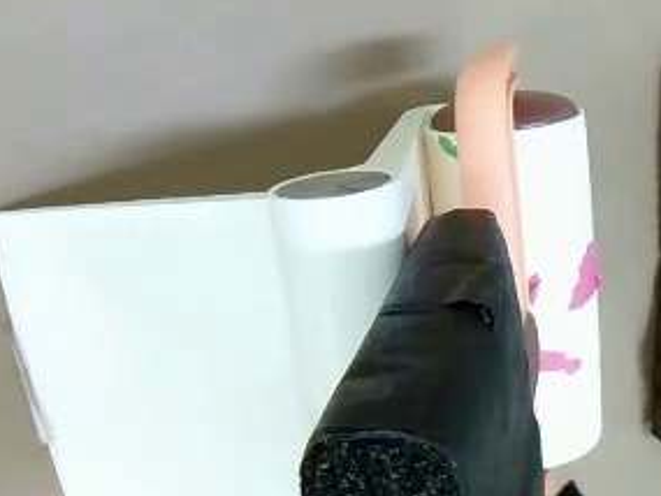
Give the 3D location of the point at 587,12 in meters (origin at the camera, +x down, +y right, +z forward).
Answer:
(-0.083, 0.088, 0.276)

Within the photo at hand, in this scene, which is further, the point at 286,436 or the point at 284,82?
the point at 284,82

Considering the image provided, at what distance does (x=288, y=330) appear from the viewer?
0.542 feet

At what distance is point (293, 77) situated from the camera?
0.235 m

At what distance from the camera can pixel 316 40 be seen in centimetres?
23.5

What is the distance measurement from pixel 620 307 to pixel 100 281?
20.2cm

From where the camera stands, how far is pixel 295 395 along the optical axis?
0.594ft

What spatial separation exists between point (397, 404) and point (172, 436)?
0.117m

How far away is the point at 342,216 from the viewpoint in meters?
0.150

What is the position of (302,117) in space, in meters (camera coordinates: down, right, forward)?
(-0.037, -0.008, 0.238)

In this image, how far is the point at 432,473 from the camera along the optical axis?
9.1cm

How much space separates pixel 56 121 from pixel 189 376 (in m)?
0.075

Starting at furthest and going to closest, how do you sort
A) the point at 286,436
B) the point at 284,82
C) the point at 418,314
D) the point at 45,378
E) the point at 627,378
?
the point at 627,378
the point at 284,82
the point at 45,378
the point at 286,436
the point at 418,314

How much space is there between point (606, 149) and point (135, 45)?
170 mm

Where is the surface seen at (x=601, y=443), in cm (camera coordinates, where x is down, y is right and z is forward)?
(7.9, 10.9, 32.1)

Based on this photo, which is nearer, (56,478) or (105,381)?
(105,381)

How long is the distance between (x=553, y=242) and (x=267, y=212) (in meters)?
0.081

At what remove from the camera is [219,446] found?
0.195m

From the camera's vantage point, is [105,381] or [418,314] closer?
[418,314]

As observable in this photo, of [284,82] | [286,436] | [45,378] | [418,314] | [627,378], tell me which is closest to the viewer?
[418,314]

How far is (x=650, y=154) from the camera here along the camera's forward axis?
0.991 feet

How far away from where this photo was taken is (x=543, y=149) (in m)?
0.205

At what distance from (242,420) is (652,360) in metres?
0.203
